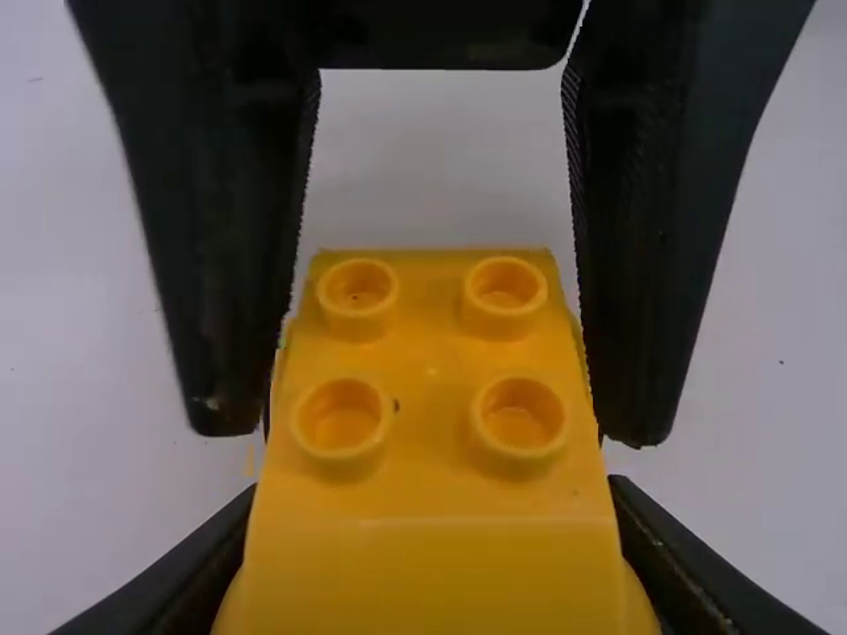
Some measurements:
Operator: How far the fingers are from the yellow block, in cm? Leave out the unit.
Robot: 4.9
